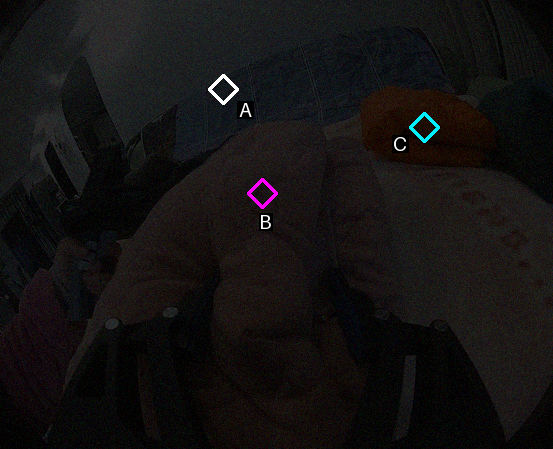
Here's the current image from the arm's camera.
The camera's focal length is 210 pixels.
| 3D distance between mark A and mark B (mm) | 1179 |
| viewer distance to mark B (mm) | 105 |
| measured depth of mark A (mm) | 1004 |
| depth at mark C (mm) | 213 |
